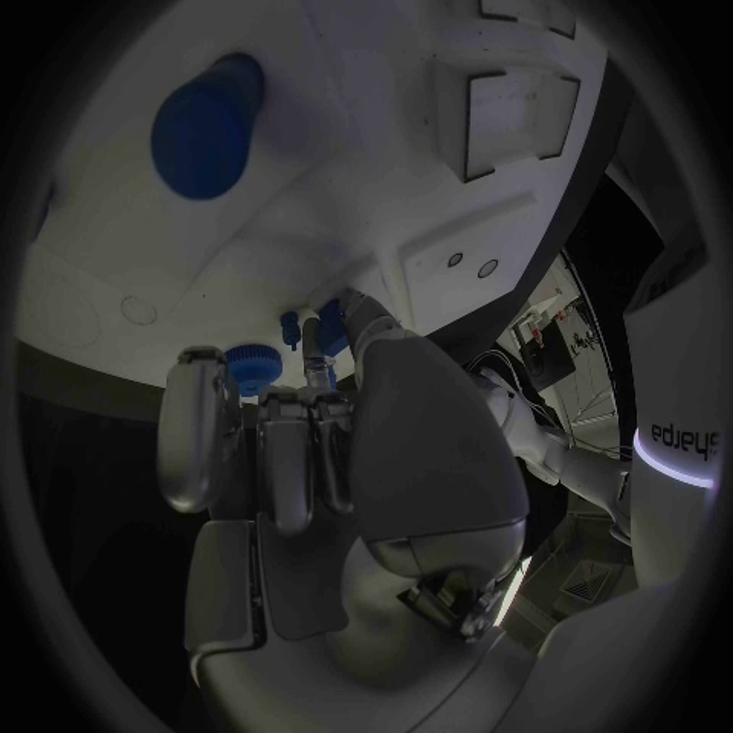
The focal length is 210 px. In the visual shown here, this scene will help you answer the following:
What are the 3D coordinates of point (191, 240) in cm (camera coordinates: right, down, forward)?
(-7.7, -4.5, 6.5)

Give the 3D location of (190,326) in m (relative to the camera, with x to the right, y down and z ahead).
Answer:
(-0.114, -0.021, 0.105)

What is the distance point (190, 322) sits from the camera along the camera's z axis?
0.10 m

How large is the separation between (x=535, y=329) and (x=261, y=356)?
5.737 feet

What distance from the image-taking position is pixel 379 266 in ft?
0.41

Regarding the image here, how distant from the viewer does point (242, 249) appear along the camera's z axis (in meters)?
0.08

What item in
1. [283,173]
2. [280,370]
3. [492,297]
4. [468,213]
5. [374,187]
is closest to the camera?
[283,173]

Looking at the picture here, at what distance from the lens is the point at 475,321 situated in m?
0.30

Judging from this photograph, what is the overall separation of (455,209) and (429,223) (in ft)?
0.06

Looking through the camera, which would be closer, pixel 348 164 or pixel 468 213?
pixel 348 164

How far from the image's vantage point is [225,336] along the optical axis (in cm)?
12.9

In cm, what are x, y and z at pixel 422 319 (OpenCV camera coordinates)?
(6.4, -3.9, 21.1)

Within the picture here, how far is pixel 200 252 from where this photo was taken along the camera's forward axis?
2.86 inches

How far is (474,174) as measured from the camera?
67 millimetres

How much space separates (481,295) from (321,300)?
0.614 ft

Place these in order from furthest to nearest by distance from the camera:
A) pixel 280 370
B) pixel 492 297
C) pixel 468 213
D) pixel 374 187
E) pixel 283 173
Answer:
pixel 492 297 → pixel 280 370 → pixel 468 213 → pixel 374 187 → pixel 283 173

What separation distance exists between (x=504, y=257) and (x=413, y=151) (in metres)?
0.14

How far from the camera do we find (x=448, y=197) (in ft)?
0.32

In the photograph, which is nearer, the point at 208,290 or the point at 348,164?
the point at 348,164

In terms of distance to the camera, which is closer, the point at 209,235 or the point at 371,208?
the point at 209,235

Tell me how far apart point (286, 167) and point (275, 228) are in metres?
0.03

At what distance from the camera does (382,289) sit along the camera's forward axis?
14.1cm

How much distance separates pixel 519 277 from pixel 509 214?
0.431 feet
